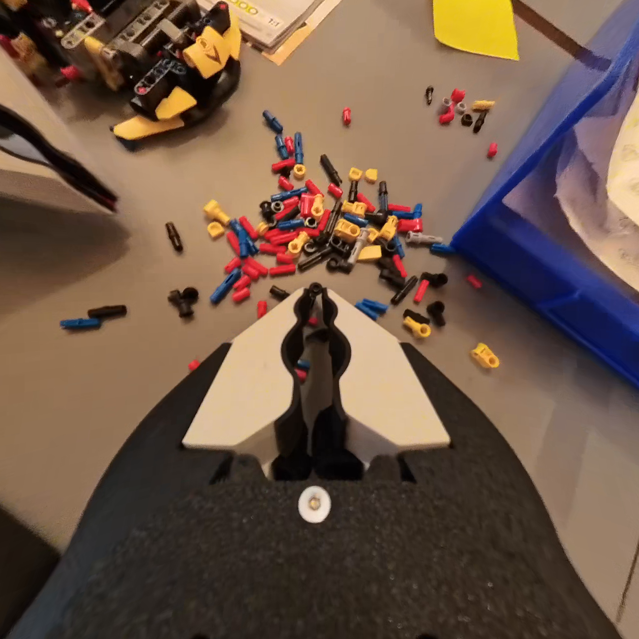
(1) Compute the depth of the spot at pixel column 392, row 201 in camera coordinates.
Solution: Its depth is about 186 mm.
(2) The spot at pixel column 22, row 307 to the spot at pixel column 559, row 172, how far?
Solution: It's about 285 mm.
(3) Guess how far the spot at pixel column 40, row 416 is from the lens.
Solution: Approximately 130 mm.
